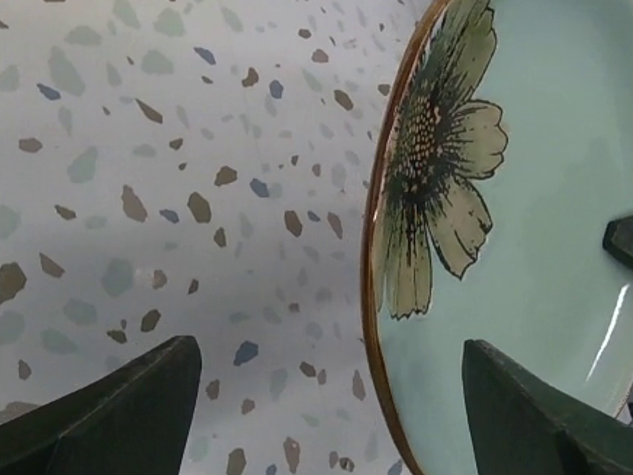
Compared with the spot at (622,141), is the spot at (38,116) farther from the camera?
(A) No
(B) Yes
(B)
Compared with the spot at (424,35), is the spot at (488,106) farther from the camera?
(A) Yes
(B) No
(A)
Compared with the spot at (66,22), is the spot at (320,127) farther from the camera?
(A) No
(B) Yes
(B)
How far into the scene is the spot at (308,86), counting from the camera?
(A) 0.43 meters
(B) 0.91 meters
(A)
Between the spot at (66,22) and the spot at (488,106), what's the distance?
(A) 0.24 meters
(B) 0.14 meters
(A)
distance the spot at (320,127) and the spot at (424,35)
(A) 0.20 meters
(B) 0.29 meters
(B)
